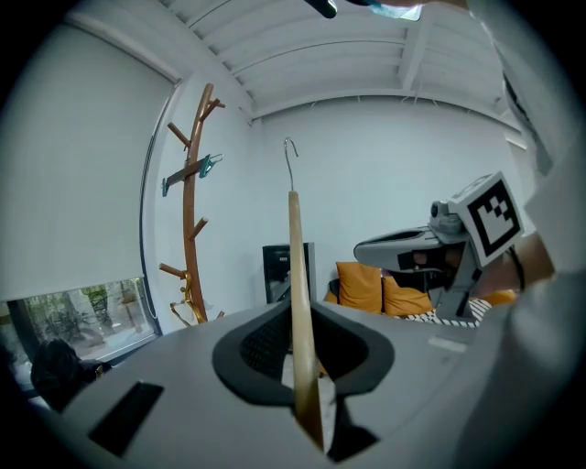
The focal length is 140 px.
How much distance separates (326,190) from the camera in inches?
54.40

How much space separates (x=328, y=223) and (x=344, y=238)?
0.724 feet

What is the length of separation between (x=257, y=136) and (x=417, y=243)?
2.039 meters

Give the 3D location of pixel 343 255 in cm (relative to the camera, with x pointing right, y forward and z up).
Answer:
(48.7, 132.1, -21.6)

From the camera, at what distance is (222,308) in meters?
1.011

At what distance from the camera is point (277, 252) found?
43.61 inches

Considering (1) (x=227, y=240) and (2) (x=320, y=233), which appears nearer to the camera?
(1) (x=227, y=240)

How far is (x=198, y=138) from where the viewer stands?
0.334 metres

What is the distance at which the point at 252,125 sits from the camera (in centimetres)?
157.5

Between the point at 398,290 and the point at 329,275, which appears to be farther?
the point at 329,275

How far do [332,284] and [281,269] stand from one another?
0.552 meters

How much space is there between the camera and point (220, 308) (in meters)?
0.993

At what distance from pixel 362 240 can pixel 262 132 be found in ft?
6.029

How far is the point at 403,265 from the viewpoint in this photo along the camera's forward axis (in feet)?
0.387

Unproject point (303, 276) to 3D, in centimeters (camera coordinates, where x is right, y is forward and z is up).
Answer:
(0.7, 11.0, -3.5)

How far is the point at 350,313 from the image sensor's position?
79mm
